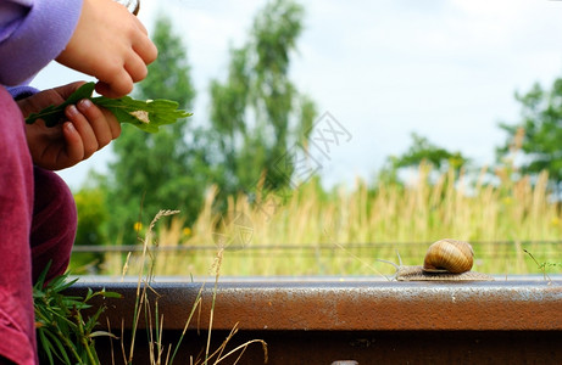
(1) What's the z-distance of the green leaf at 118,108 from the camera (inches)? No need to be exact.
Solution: 28 in.
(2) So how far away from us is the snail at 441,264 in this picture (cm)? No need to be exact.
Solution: 90 cm.
